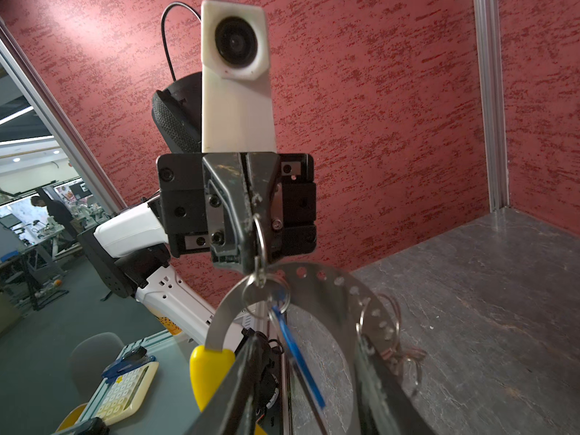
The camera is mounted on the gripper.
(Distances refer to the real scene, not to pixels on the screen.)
Going straight from the point at (147, 42) to the point at (260, 218) covers sixty-six centimetres.
Comparing the point at (219, 327) and the point at (550, 147), the more distant object is the point at (550, 147).
The distance from the point at (219, 327) to the point at (384, 286) is sixty-two centimetres.
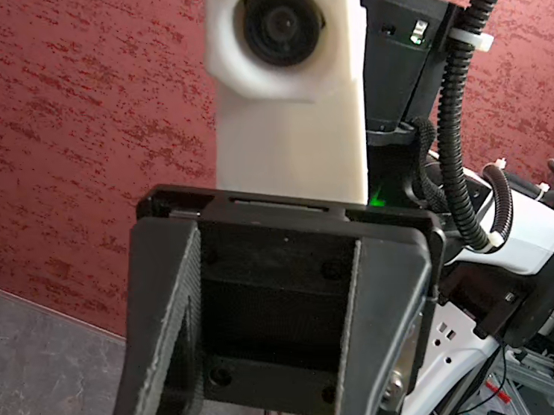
Going straight from the point at (118, 128) to the point at (55, 65) covers eleven centimetres.
Comparing the point at (226, 102) and the point at (252, 76), the more distant object is the point at (226, 102).
The distance from the point at (285, 206) to the point at (72, 170) is sixty-seven centimetres.
